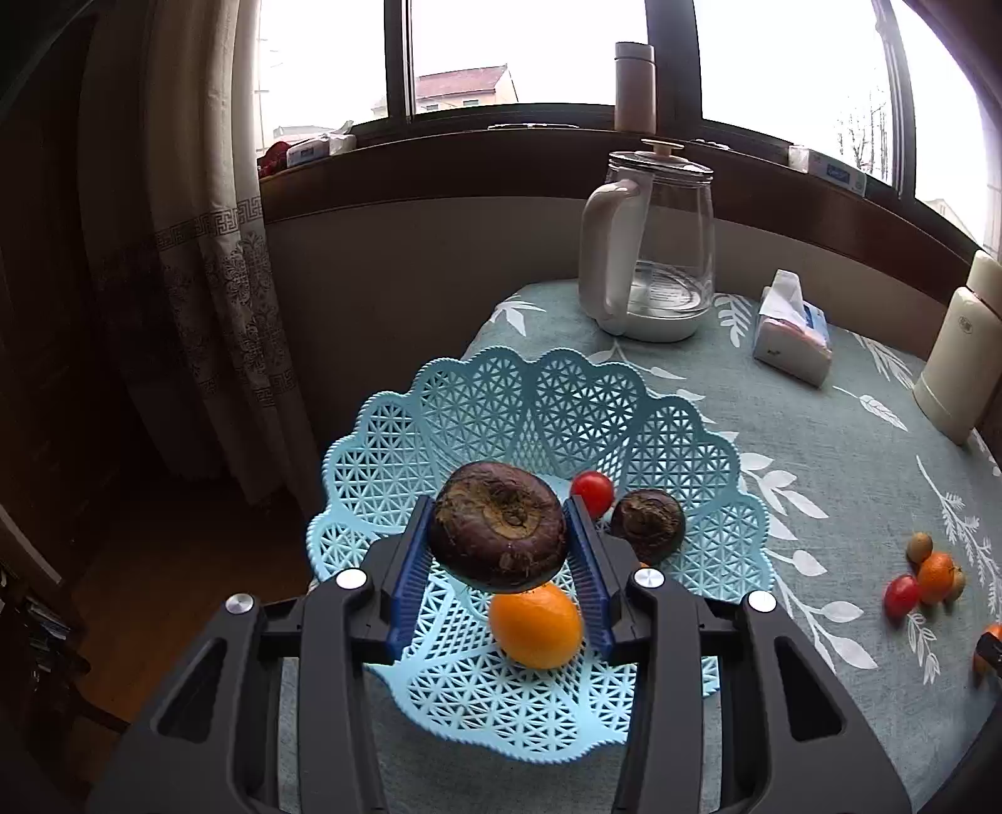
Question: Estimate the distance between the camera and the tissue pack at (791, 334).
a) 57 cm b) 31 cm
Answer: b)

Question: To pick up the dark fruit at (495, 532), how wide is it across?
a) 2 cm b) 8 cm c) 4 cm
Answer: c)

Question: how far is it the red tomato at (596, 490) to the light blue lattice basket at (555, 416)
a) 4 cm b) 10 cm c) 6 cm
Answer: c)

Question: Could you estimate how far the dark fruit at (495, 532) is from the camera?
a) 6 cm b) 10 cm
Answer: b)

